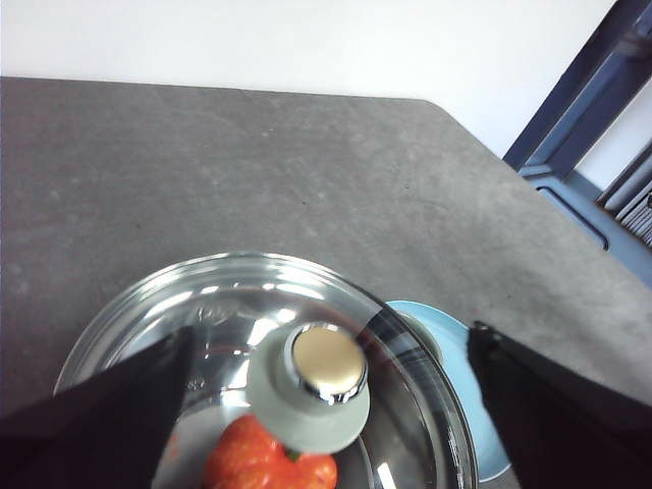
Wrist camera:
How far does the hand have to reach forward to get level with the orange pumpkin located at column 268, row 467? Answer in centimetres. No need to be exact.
9

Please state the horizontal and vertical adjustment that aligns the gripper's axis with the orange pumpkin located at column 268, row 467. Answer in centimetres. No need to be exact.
left 4, down 14

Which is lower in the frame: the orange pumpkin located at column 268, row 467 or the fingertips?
the orange pumpkin located at column 268, row 467

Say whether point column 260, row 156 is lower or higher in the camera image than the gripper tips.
higher

